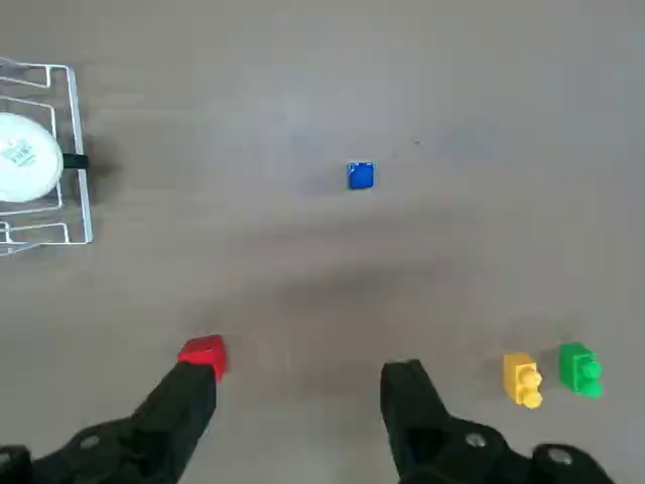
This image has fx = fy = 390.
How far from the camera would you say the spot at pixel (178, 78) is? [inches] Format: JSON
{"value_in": 19.7}

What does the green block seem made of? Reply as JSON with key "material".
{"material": "plastic"}

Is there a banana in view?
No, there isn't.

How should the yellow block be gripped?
Close the fingers gently on its flat sides, avoiding the rounded studs.

